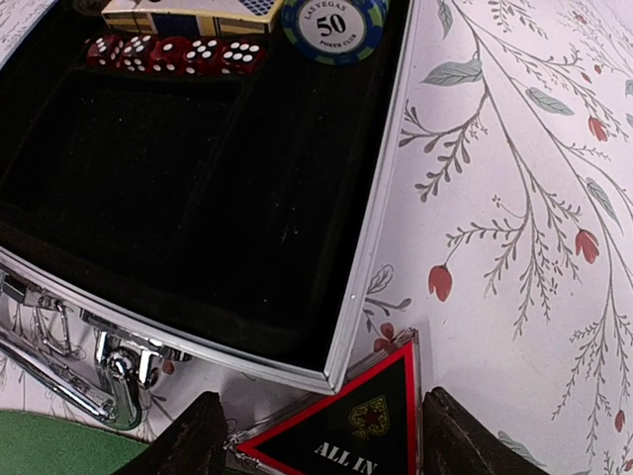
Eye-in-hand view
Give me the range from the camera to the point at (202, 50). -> roughly 4.5 inches
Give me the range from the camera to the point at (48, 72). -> roughly 4.7 inches
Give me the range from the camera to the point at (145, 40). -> roughly 4.7 inches
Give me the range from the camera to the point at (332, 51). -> roughly 4.8 inches
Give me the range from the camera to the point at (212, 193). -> roughly 3.9 inches
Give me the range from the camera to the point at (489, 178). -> roughly 4.8 inches
